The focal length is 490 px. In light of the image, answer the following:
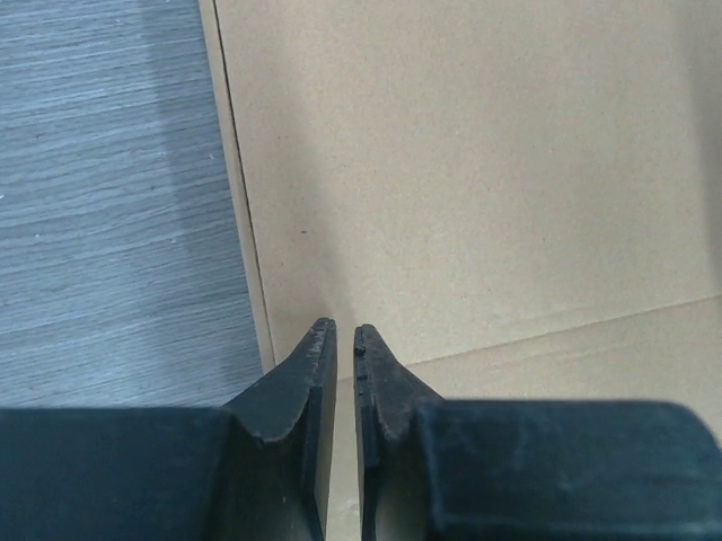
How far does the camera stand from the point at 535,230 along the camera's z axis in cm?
18.9

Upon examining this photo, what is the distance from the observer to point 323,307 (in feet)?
0.568

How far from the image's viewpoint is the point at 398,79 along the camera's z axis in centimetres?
17.5

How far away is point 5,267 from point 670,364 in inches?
11.37

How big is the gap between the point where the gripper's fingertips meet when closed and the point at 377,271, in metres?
0.035

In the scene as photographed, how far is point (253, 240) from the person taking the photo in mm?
168

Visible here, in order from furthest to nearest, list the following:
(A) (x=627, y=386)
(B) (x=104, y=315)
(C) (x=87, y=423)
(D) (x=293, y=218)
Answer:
(B) (x=104, y=315)
(A) (x=627, y=386)
(D) (x=293, y=218)
(C) (x=87, y=423)

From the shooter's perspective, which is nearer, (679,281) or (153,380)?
(679,281)

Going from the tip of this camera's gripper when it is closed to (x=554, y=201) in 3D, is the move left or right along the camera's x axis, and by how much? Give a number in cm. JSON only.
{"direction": "right", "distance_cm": 8.1}

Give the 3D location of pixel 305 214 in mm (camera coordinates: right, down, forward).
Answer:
(-20, -19, 170)

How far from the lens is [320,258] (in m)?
0.172

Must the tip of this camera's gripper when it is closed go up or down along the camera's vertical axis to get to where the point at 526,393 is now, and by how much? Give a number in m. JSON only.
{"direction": "down", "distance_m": 0.029}

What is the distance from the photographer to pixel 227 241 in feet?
0.750

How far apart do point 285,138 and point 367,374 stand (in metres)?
0.099

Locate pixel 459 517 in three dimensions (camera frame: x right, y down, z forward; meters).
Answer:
(0.006, 0.015, 0.030)

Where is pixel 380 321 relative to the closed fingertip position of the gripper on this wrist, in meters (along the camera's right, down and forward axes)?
(0.013, 0.000, 0.029)

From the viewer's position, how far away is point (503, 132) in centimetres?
18.5

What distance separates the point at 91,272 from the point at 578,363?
0.213 meters

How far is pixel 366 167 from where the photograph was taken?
0.174 m

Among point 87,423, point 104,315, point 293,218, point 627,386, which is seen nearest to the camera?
point 87,423

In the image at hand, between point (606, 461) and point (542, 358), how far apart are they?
170 millimetres

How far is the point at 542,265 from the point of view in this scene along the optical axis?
191mm

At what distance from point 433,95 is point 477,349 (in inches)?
3.78

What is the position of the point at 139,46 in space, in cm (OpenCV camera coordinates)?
(-10.0, -10.1, 21.5)

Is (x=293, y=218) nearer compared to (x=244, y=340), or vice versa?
(x=293, y=218)

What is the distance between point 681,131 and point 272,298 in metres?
0.179

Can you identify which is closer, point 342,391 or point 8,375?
point 342,391
